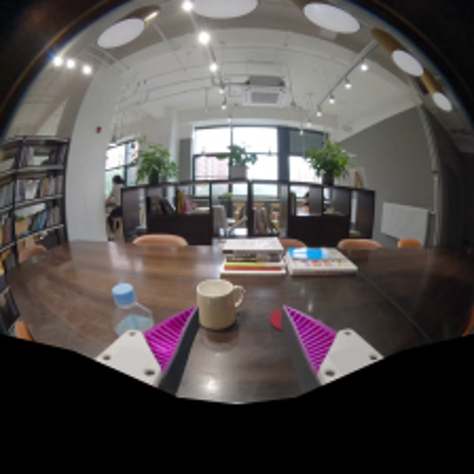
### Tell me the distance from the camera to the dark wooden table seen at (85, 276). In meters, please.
0.552 metres

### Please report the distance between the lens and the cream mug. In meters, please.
0.355 metres

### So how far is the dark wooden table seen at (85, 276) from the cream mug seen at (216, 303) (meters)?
0.621 metres

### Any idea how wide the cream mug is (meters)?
0.086 metres

